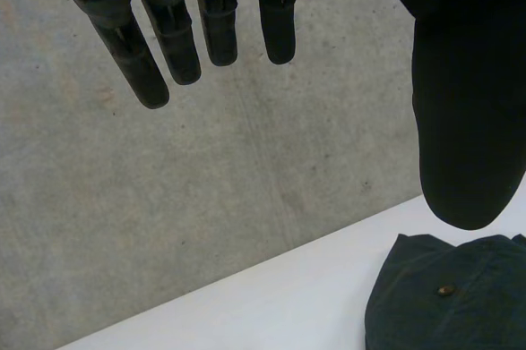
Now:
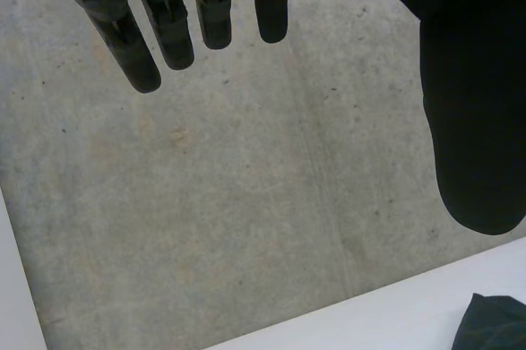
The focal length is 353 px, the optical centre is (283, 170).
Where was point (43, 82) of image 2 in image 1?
out of view
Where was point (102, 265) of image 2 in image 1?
[32, 236]
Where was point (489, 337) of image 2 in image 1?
[406, 267]
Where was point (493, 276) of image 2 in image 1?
[418, 219]
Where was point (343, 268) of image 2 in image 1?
[284, 222]
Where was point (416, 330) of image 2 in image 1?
[349, 271]
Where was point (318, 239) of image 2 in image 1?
[258, 196]
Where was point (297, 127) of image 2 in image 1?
[233, 85]
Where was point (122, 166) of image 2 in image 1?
[44, 130]
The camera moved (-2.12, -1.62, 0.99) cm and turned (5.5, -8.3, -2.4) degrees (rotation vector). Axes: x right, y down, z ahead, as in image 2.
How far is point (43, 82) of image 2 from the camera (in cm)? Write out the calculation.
In image 1: out of view, so can't triangulate
Depth ≈ 63.6 cm
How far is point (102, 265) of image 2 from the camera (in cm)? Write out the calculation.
In image 1: (32, 236)
Lens distortion: small
Corrected for the turn = (32, 236) rotated by (-5.5, 8.3, 2.4) degrees = (95, 256)
Parallax in y = 256 − 265 = -9 px, too small to triangulate
Depth ≈ 65.0 cm
